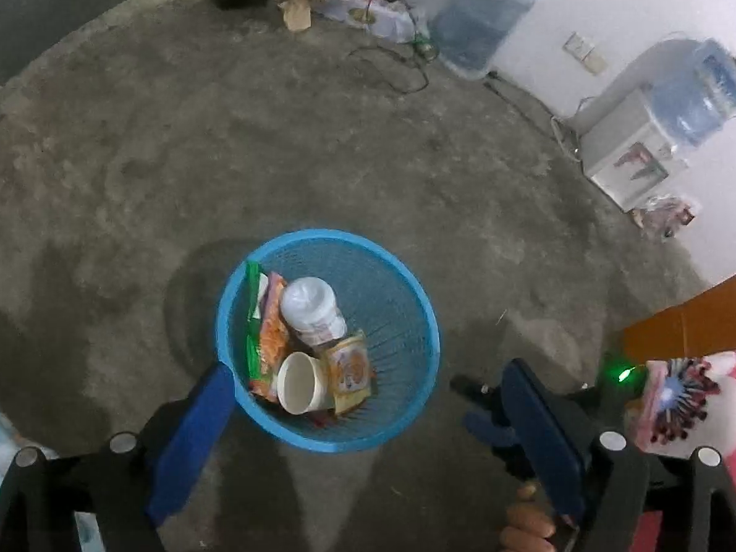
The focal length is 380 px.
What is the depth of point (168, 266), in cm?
56.6
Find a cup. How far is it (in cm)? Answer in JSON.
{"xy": [303, 384], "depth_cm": 42.9}
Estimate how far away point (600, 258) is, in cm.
103.8
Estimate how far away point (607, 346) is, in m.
0.895
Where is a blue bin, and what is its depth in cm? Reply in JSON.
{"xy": [382, 300], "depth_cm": 52.1}
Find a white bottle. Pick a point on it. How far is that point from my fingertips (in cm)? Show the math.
Where the fingertips would meet: pixel (366, 367), depth ≈ 13.1 cm
White bottle: pixel (310, 309), depth ≈ 44.5 cm
Forward = object depth - fingertip depth = 44.5 - 13.1 = 31.4 cm
Right of the fingertips ≈ -6.7 cm
Down from the fingertips ≈ 1.3 cm
Straight-line distance = √(forward² + right² + down²) = √(31.4² + (-6.7)² + 1.3²) = 32.1 cm
